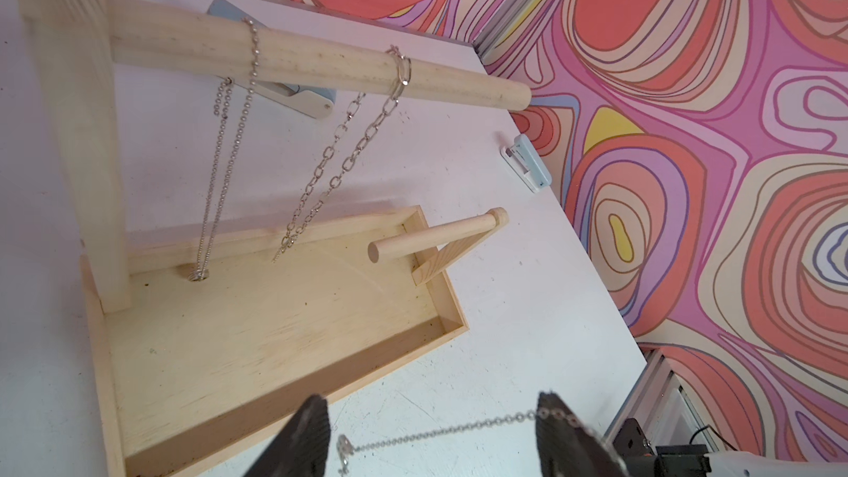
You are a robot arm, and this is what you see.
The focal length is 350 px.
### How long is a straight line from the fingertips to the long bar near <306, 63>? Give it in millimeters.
122

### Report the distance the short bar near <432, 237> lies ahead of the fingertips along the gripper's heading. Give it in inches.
6.8

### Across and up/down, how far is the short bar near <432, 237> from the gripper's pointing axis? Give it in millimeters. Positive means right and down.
(1, 50)

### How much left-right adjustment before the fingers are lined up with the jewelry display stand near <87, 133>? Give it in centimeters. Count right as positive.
-11.4

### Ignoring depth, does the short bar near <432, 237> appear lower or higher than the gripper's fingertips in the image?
higher

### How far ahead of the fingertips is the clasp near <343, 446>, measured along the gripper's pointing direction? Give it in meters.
0.123

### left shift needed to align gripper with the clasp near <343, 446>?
yes

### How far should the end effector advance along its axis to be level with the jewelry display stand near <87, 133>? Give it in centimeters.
5.4

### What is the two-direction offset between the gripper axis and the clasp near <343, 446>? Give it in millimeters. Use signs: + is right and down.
(-74, 214)

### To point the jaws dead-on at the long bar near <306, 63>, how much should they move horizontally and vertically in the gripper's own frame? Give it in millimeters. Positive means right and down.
(-48, -75)

